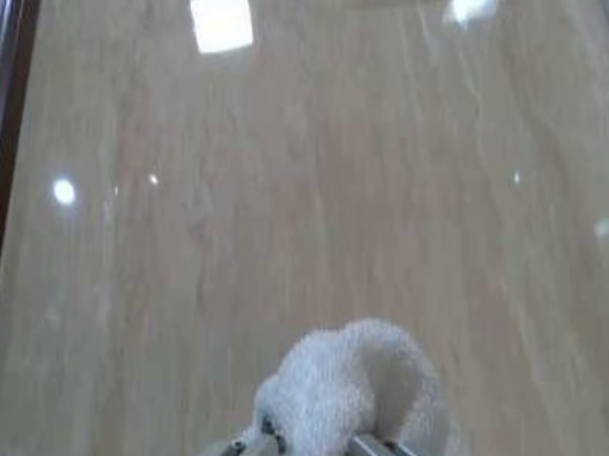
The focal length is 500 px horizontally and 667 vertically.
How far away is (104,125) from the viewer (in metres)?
0.408

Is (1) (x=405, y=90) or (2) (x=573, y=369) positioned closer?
(2) (x=573, y=369)

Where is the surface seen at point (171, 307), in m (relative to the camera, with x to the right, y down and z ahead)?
(-0.096, 0.043, 0.353)

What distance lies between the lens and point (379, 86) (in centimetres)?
43.7

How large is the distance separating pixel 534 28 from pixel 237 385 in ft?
1.154

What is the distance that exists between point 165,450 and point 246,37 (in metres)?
0.274

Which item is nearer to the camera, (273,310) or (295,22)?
(273,310)

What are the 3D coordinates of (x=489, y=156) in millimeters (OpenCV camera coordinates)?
(146, -43, 409)

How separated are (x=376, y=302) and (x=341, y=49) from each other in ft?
0.603

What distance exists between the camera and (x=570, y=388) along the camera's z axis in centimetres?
33.5

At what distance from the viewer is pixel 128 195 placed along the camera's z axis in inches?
15.20

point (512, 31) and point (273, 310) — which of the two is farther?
point (512, 31)

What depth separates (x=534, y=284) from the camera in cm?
36.5

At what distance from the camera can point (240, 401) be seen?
33.1 centimetres

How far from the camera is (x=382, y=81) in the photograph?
43.8cm

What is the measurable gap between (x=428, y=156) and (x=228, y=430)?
0.224m

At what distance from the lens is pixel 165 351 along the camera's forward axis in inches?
13.36

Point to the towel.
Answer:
(350, 378)
